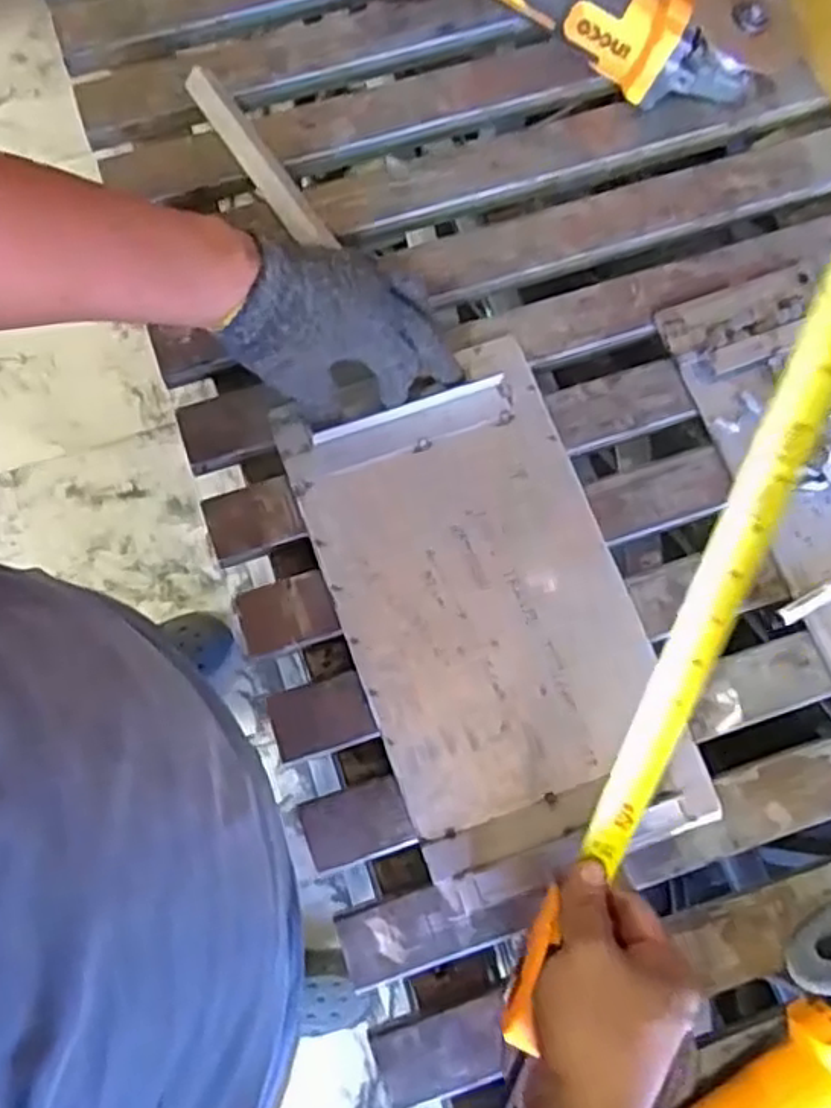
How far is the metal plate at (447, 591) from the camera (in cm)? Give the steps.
Edges: (359, 422), (545, 882)
Physical size ≈ 35.5 cm
Size in pixels = sqrt((545 - 359)^2 + (882 - 422)^2) = 496 px
Focal length ≈ 860 px
Depth = focal length * physical size / size in pixels = 860 * 35.5 / 496 = 61.6 cm
